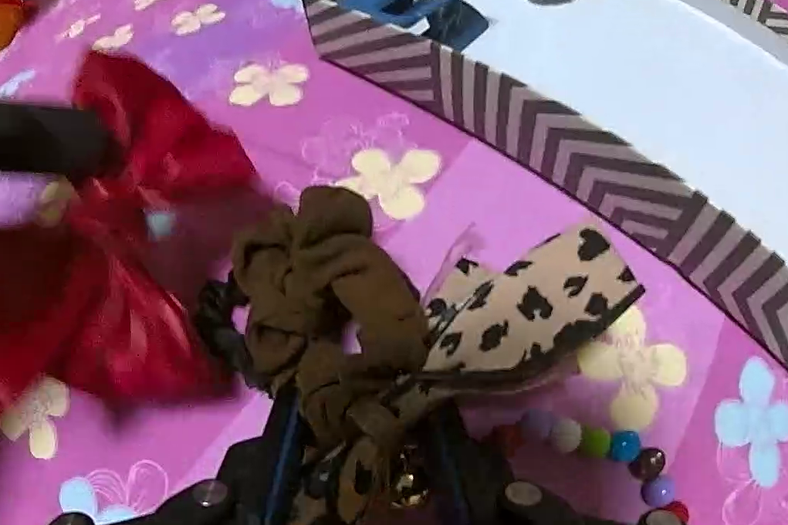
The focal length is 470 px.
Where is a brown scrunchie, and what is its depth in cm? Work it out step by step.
Pixel: (309, 271)
Endpoints: (255, 371), (411, 285)
Apparent span = sqrt((411 - 255)^2 + (371 - 285)^2) = 178 px
True span ≈ 4.7 cm
Distance from the camera = focal length * true span / apparent span = 470 * 4.7 / 178 = 12.4 cm
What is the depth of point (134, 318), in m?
0.111
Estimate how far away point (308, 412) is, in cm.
10.7
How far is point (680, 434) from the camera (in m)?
0.112
